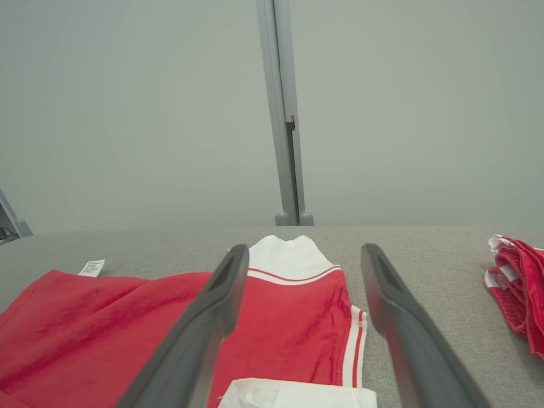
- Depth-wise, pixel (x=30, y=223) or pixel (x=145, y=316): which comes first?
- pixel (x=145, y=316)
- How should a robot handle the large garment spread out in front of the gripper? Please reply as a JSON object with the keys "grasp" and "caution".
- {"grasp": "Pinch a raised fold or an edge of the cloth between the fingers and lift slowly.", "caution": "Avoid pulling sharply, as the cloth may stretch or bunch up."}
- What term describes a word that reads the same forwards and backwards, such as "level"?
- Such a word is called a palindrome.
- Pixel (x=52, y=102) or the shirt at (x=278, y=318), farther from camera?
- pixel (x=52, y=102)
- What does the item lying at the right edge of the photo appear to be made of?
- It appears to be made of soft fabric.
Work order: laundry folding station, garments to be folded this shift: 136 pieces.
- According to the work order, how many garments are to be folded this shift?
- The work order states that 136 pieces are to be folded this shift.
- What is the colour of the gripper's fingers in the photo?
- Dark grey
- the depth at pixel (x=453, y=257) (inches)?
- 13.7 inches
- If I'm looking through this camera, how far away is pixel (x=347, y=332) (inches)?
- 9.8 inches
